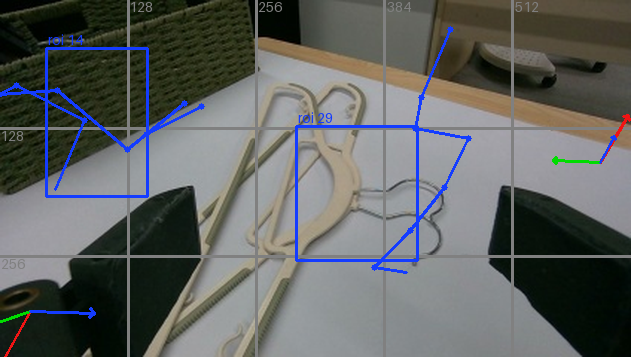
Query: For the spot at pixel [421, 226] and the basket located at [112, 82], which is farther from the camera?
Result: the basket located at [112, 82]
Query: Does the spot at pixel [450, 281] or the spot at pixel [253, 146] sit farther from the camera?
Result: the spot at pixel [253, 146]
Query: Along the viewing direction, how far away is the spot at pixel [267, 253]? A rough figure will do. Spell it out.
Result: twenty-seven centimetres
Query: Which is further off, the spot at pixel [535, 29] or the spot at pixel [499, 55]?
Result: the spot at pixel [499, 55]
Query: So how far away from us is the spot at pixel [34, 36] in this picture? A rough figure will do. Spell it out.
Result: fifty-one centimetres
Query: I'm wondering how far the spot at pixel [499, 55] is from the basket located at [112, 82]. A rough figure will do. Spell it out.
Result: one hundred eighty-two centimetres
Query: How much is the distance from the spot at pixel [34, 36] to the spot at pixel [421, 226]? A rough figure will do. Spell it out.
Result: sixty-four centimetres
